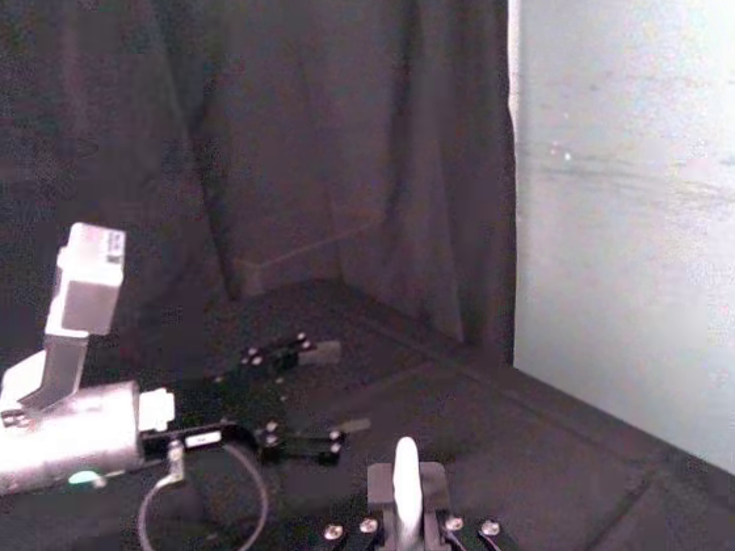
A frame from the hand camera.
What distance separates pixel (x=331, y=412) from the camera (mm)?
543 millimetres
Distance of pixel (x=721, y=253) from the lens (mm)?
653 millimetres
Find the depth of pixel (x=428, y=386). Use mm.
568 millimetres
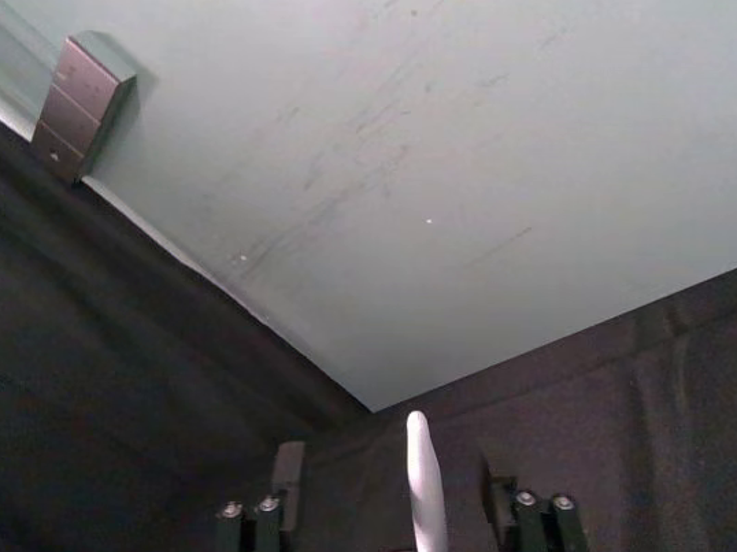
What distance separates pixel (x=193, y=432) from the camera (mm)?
974 millimetres
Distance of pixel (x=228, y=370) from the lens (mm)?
1005 millimetres
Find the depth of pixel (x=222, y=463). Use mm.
992 millimetres
